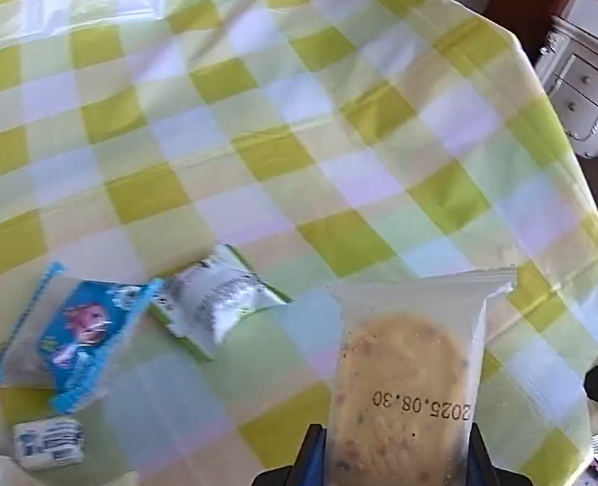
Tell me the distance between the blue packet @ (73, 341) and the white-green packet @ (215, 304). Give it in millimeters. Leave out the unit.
78
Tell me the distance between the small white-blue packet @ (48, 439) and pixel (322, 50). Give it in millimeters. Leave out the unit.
427
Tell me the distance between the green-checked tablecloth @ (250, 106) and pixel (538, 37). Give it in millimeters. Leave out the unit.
1370
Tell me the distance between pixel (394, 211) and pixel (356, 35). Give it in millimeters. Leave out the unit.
222
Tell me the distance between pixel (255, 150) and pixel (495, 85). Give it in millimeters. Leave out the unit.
222
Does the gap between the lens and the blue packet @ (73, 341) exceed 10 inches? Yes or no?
No.
